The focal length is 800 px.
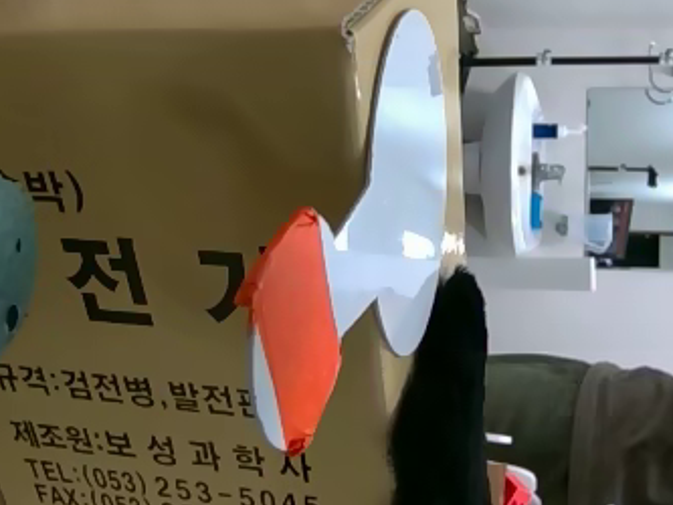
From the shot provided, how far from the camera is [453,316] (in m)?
0.197

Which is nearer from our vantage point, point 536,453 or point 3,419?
point 3,419

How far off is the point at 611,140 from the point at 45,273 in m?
2.890

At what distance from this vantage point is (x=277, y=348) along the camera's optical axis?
9.9 cm

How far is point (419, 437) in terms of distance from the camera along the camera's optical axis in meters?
0.170

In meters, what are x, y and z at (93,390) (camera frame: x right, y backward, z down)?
(-0.051, -0.177, 0.029)

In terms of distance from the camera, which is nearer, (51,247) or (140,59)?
(140,59)

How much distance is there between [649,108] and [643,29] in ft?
0.910

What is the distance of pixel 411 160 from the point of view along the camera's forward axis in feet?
0.509

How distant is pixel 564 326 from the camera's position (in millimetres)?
2494

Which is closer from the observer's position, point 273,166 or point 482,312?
point 273,166

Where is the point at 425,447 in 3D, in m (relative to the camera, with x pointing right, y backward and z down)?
(0.019, -0.171, 0.041)

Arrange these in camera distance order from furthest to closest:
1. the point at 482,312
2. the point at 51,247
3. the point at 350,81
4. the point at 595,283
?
the point at 595,283 > the point at 482,312 > the point at 51,247 > the point at 350,81

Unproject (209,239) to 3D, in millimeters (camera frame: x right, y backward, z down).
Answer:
(-22, -146, -3)

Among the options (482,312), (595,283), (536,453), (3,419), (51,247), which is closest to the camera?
(51,247)

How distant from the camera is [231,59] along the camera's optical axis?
127mm

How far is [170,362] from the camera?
0.165 meters

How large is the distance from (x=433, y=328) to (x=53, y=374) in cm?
8.3

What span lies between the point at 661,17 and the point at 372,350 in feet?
8.308

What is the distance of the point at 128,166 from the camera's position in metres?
0.143

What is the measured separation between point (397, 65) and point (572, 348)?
2.477 m

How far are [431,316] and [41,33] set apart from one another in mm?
102

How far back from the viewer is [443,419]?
7.06 inches
